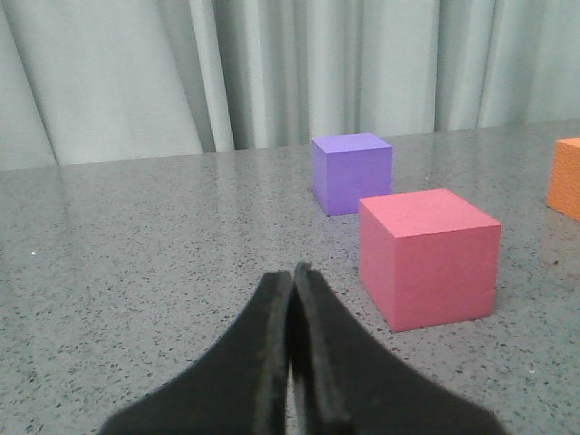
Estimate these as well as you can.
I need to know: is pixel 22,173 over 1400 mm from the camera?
no
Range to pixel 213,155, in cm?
Depth: 62.1 cm.
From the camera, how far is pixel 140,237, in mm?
That's 382 mm.
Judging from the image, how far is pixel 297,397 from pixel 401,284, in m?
Straight line: 0.151 m.
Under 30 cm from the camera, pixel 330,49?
no
